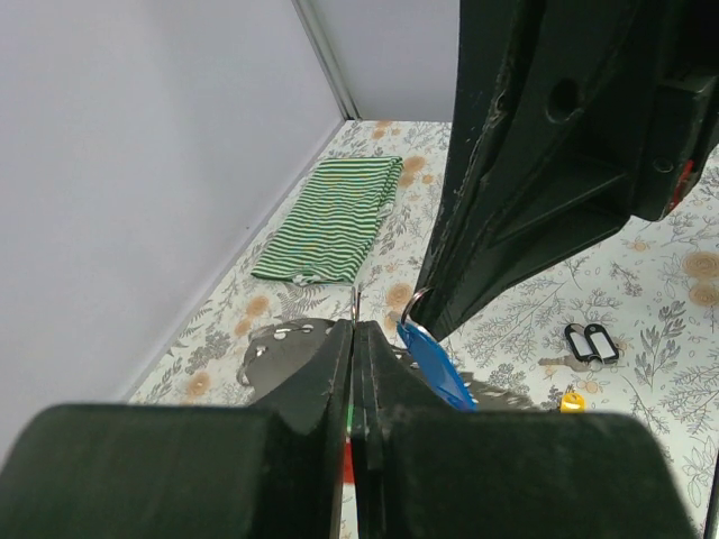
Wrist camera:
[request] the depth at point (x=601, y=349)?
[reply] 46.1 centimetres
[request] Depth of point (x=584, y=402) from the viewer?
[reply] 43.9 centimetres
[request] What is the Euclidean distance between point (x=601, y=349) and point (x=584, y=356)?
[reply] 1.8 centimetres
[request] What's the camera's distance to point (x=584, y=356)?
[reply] 46.5 centimetres
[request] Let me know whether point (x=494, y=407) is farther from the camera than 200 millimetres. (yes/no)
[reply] yes
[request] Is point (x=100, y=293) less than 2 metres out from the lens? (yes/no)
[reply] yes
